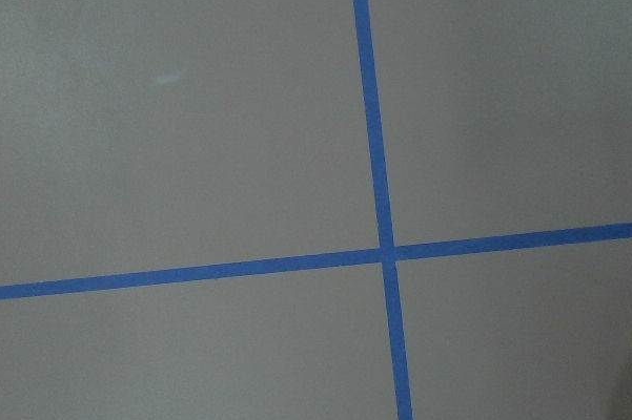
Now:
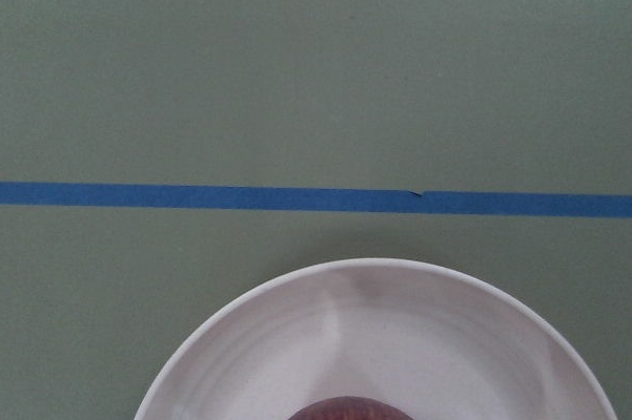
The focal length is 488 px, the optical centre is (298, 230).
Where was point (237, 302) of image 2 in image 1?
out of view
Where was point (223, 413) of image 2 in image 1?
out of view
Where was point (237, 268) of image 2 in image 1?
out of view
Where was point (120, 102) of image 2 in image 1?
[586, 172]
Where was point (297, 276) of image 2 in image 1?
out of view
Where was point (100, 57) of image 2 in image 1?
[568, 144]
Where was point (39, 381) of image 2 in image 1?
[555, 362]
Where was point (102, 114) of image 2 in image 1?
[575, 182]
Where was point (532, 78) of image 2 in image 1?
out of view
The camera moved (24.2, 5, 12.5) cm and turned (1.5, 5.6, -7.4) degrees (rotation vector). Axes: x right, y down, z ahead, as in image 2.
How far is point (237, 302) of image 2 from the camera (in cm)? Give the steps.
Match in image 1: out of view, so can't triangulate
Depth ≈ 18.8 cm
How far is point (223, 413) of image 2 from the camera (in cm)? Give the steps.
Match in image 1: out of view, so can't triangulate
Depth ≈ 20.5 cm
